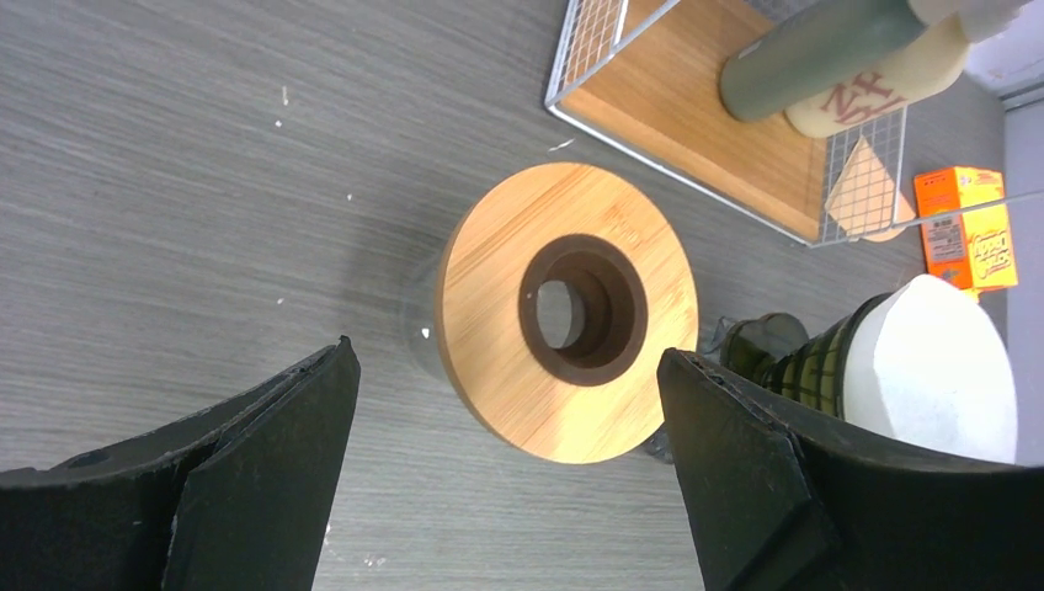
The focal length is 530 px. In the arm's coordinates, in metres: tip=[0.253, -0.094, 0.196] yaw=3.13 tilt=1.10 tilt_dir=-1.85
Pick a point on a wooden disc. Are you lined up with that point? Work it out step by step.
Wooden disc: pixel (566, 227)
Where the gripper would land if lowered vertically: (458, 366)
Error right in the picture: about 0.043 m
Error up in the picture: about 0.056 m
Picture right, in the arm's axes = (cos(yaw), sin(yaw)) = (cos(3.13), sin(3.13)) = (-1.000, 0.012)
Picture up, in the arm's axes = (-sin(yaw), cos(yaw)) = (-0.012, -1.000)
Move = error right * picture right + error up * picture up = 0.043 * (-1.000, 0.012) + 0.056 * (-0.012, -1.000) = (-0.044, -0.055) m
New position = tip + move = (0.253, -0.094) + (-0.044, -0.055) = (0.209, -0.149) m
Length of the move = sqrt((-0.044)^2 + (-0.055)^2) = 0.070 m
Lined up (within 0.02 m)? 0.070 >= 0.02, so no
